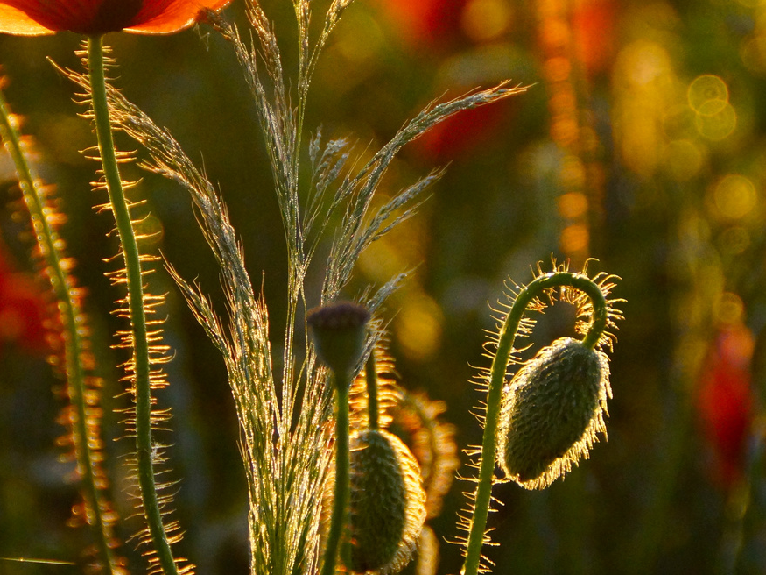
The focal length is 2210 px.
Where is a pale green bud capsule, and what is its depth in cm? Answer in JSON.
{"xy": [551, 412], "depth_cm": 32.5}
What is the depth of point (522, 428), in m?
0.33
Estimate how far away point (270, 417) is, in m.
0.31
